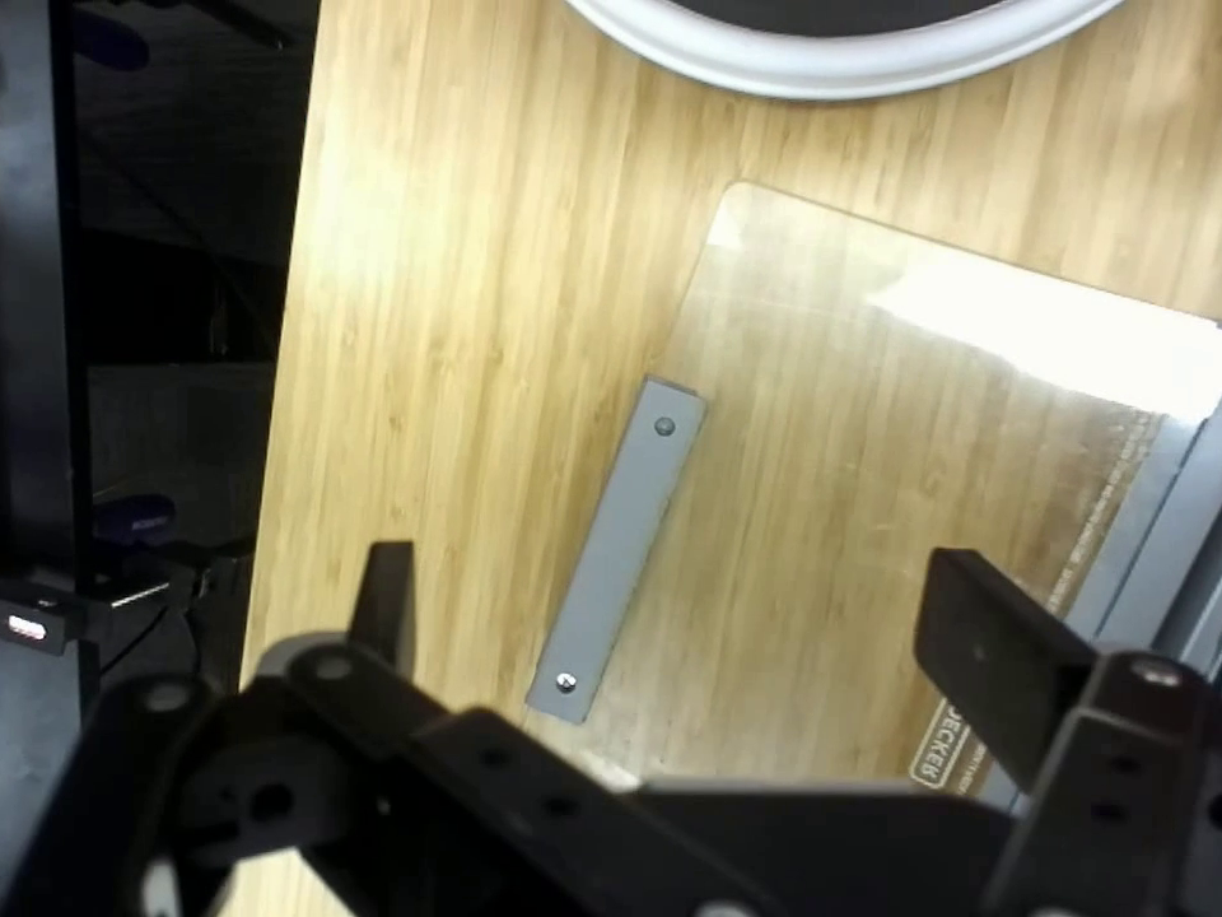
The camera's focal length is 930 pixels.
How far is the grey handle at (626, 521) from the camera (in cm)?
34.1
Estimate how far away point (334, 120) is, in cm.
40.5
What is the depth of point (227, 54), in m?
1.162
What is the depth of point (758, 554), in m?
0.382
